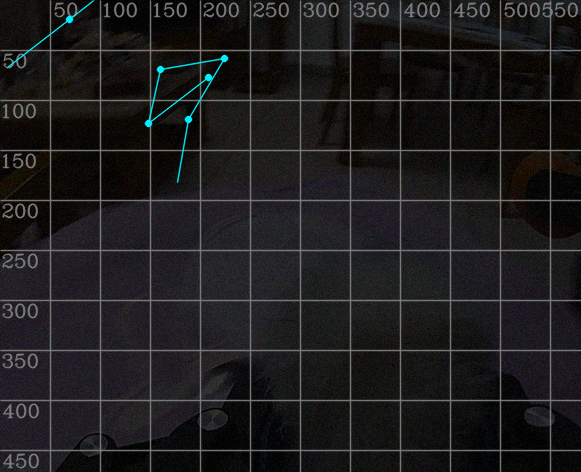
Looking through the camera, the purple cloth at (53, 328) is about 1 foot away.
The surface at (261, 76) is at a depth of 10 feet.
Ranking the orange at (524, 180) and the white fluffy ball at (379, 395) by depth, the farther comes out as the orange.
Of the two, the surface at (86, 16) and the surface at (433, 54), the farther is the surface at (86, 16).
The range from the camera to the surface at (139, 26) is 10 feet.
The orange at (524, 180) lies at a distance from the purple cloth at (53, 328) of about 1 foot.
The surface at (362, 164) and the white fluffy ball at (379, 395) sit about 7 feet from each other.
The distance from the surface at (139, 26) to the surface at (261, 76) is 4 feet.
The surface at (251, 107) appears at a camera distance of 9 feet.
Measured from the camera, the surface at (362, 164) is 7 feet away.
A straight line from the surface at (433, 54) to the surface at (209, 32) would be 6 feet long.
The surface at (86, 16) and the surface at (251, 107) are 7 feet apart.
